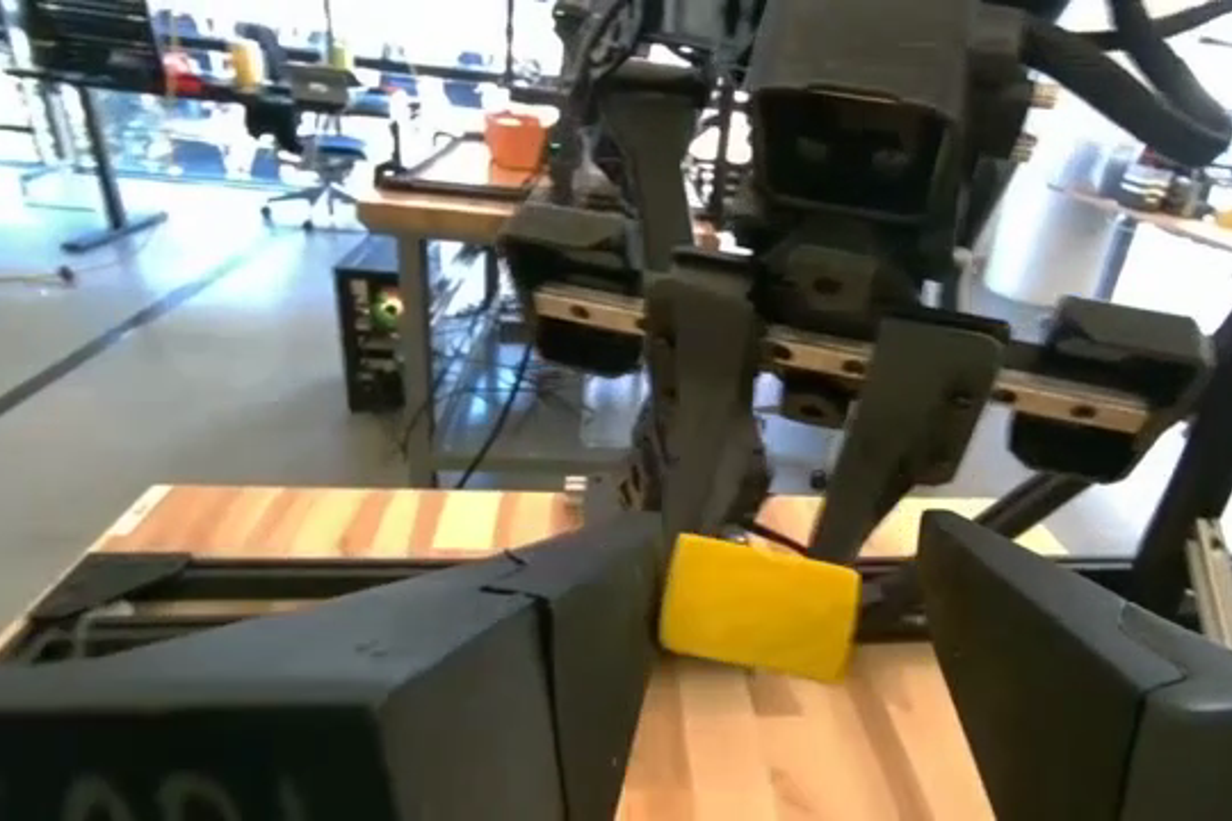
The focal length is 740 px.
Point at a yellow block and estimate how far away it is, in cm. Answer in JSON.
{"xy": [758, 607], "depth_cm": 9.9}
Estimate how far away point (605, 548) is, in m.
0.089
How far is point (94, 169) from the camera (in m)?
3.480
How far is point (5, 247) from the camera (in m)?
3.248
